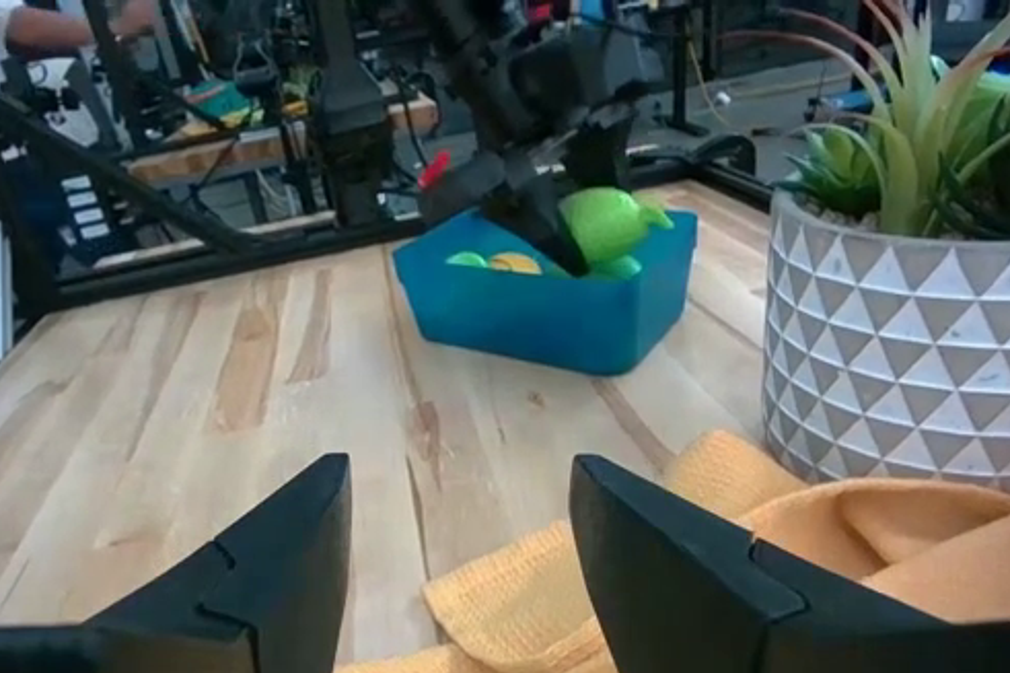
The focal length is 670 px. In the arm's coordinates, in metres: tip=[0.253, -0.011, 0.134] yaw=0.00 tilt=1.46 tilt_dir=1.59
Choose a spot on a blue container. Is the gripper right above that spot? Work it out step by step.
Blue container: at (585, 326)
Going straight down, the gripper lands: below the picture
Gap right in the picture ~ 0.073 m
Gap up in the picture ~ 0.281 m
Picture right, in the arm's axes = (cos(yaw), sin(yaw)) = (cos(0.00), sin(0.00)) = (1.000, 0.000)
Picture up, in the arm's axes = (-sin(yaw), cos(yaw)) = (0.000, 1.000)
Move = gap right * picture right + gap up * picture up = 0.073 * (1.000, 0.000) + 0.281 * (0.000, 1.000) = (0.073, 0.281) m
New position = tip + move = (0.253, -0.011) + (0.073, 0.281) = (0.326, 0.270) m
Distance to move = sqrt(0.073**2 + 0.281**2) = 0.290 m
Lined up (within 0.02 m)? 0.290 >= 0.02, so no
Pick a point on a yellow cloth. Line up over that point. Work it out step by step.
Yellow cloth: at (963, 552)
Going straight down, the gripper lands: below the picture
Gap right in the picture ~ 0.158 m
Gap up in the picture ~ 0.085 m
Picture right, in the arm's axes = (cos(yaw), sin(yaw)) = (cos(0.00), sin(0.00)) = (1.000, 0.000)
Picture up, in the arm's axes = (-sin(yaw), cos(yaw)) = (0.000, 1.000)
Move = gap right * picture right + gap up * picture up = 0.158 * (1.000, 0.000) + 0.085 * (0.000, 1.000) = (0.158, 0.085) m
New position = tip + move = (0.253, -0.011) + (0.158, 0.085) = (0.411, 0.074) m
Distance to move = sqrt(0.158**2 + 0.085**2) = 0.179 m
Already lined up (within 0.02 m)? 0.179 >= 0.02, so no
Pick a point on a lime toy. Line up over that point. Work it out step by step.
Lime toy: at (611, 219)
Going straight down, the gripper lands: below the picture
Gap right in the picture ~ 0.101 m
Gap up in the picture ~ 0.320 m
Picture right, in the arm's axes = (cos(yaw), sin(yaw)) = (cos(0.00), sin(0.00)) = (1.000, 0.000)
Picture up, in the arm's axes = (-sin(yaw), cos(yaw)) = (0.000, 1.000)
Move = gap right * picture right + gap up * picture up = 0.101 * (1.000, 0.000) + 0.320 * (0.000, 1.000) = (0.101, 0.320) m
New position = tip + move = (0.253, -0.011) + (0.101, 0.320) = (0.354, 0.309) m
Distance to move = sqrt(0.101**2 + 0.320**2) = 0.336 m
Already lined up (within 0.02 m)? 0.336 >= 0.02, so no
